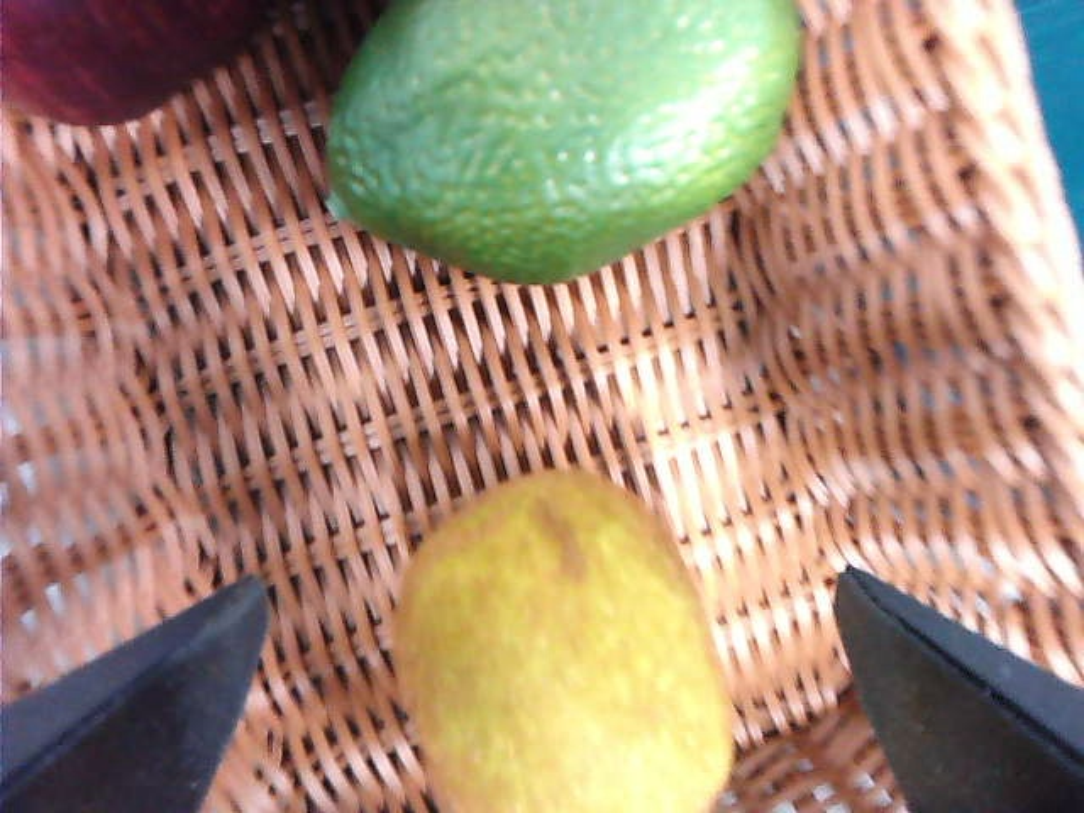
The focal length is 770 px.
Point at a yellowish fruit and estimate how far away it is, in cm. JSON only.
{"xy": [559, 651], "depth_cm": 12.6}
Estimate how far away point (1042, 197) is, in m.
0.118
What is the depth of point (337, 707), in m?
0.176
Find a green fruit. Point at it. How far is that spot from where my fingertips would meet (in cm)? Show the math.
Where the fingertips would meet: pixel (561, 592), depth ~ 12.3 cm
Green fruit: pixel (559, 138), depth ~ 12.3 cm
Ahead = object depth - fingertip depth = 12.3 - 12.3 = 0.0 cm
Right of the fingertips ~ 0.0 cm
Down from the fingertips ~ -7.3 cm
Distance = sqrt(ahead**2 + right**2 + down**2) = sqrt(0.0**2 + 0.0**2 + (-7.3)**2) = 7.3 cm
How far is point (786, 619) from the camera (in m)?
0.180
